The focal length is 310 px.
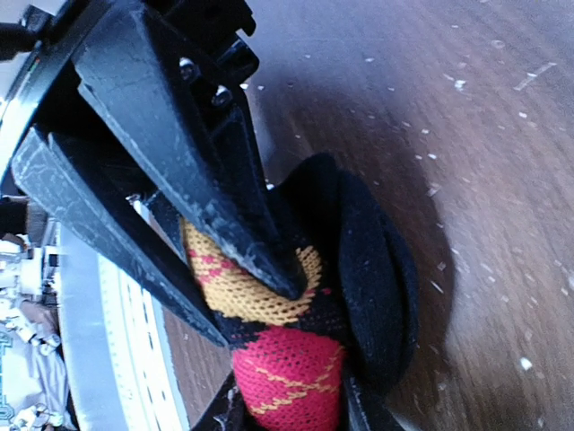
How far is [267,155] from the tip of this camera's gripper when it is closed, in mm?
97

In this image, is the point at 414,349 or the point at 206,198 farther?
the point at 414,349

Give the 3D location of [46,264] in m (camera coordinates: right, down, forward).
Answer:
(-0.585, 0.122, 0.559)

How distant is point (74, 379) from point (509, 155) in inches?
27.22

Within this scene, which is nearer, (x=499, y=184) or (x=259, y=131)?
(x=499, y=184)

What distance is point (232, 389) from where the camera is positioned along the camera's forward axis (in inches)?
2.89

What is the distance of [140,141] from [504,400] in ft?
0.402

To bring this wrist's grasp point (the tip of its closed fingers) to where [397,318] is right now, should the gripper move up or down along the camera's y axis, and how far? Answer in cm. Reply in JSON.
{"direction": "up", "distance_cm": 2.6}

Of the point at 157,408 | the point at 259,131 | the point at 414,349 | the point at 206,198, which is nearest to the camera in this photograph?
the point at 206,198

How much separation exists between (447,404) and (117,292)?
0.279 meters

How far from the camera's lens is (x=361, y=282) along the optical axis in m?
0.073

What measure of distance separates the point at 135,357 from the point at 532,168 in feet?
0.960

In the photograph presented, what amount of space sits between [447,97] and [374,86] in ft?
0.098

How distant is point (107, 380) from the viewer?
0.903ft

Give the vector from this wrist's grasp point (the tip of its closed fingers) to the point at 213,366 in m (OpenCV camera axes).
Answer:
(-0.046, 0.032, 0.061)

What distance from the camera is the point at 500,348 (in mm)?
71

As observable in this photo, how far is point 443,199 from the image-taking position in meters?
0.089

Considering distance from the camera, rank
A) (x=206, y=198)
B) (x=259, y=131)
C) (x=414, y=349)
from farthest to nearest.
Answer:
(x=259, y=131), (x=414, y=349), (x=206, y=198)

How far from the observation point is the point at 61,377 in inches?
25.44

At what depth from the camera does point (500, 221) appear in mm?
76

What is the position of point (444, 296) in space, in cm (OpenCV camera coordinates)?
(4.8, 2.6, 8.5)

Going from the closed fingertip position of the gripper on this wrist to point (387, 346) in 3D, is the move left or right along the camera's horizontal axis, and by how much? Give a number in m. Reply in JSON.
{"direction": "right", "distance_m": 0.024}

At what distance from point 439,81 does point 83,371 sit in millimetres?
557

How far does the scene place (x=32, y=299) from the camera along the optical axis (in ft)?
2.182

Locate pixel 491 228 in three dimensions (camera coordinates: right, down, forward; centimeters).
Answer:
(6.0, 0.5, 7.8)

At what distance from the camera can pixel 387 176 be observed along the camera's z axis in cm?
10.3

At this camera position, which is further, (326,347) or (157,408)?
(157,408)
